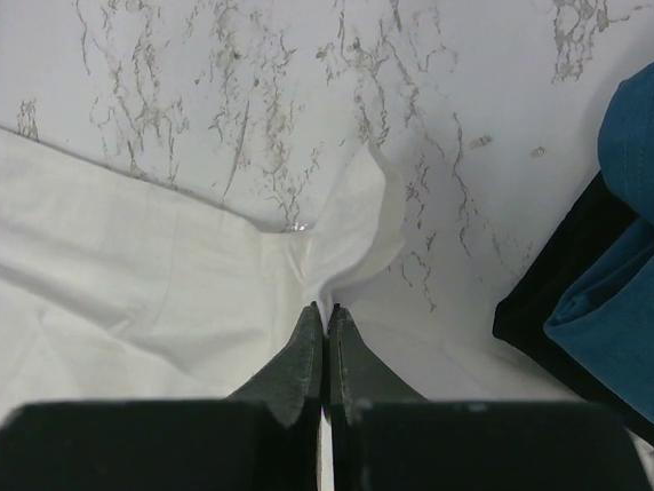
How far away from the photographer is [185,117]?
26.0cm

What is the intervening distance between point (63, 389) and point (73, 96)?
0.19 metres

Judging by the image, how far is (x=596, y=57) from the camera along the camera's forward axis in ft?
0.65

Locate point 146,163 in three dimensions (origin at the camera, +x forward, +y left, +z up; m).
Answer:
(0.270, 0.108, 0.049)

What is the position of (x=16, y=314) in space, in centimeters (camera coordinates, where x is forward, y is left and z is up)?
(30.7, 21.4, -4.7)

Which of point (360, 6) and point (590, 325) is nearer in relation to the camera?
point (590, 325)

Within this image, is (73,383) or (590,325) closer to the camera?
(590,325)

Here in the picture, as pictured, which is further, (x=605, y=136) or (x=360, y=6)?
(x=360, y=6)

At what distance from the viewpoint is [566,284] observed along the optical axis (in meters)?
0.18

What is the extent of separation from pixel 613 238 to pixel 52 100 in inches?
12.72

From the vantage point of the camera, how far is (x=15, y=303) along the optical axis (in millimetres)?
307

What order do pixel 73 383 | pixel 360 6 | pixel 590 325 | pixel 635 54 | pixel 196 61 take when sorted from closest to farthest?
pixel 590 325 → pixel 635 54 → pixel 360 6 → pixel 196 61 → pixel 73 383

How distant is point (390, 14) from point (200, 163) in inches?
5.09

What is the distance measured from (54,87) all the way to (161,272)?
0.452 feet

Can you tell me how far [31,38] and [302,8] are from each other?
182 millimetres

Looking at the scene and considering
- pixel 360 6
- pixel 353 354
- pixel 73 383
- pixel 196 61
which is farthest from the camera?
pixel 73 383

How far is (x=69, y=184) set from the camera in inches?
11.31

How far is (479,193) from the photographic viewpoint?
0.22 metres

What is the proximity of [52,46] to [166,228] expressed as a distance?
13.9 cm

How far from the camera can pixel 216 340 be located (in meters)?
0.26

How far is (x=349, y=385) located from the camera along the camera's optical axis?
0.275 ft

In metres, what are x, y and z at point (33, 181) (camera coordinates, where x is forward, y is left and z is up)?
(0.295, 0.193, 0.042)

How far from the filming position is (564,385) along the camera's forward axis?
21.2 cm
